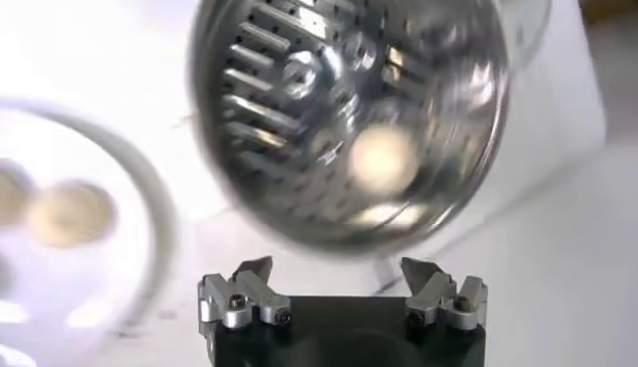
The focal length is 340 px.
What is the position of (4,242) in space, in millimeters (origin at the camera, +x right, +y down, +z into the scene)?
(-382, 71, 413)

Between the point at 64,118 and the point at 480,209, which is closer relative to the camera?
the point at 64,118

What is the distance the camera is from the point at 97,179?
0.430 m

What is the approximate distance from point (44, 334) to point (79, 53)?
1.174ft

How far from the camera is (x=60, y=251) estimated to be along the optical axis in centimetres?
43.0

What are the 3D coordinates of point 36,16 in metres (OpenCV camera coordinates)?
(-0.336, -0.199, 0.404)

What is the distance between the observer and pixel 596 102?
25.91 inches

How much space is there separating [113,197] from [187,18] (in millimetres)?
255

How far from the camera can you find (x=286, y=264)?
1.692ft

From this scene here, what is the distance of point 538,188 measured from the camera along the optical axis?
1.816 ft

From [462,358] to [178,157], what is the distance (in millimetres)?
426

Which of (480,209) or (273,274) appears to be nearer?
(273,274)

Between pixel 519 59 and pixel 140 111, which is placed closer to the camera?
pixel 140 111

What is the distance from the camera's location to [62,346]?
43.9 cm

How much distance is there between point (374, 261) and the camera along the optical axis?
0.554m

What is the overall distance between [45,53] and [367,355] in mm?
501

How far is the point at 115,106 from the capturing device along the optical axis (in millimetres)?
434

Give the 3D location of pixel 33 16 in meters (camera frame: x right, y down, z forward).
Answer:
(-0.338, -0.198, 0.403)

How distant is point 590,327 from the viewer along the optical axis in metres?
0.528

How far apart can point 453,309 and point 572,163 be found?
1.825 ft
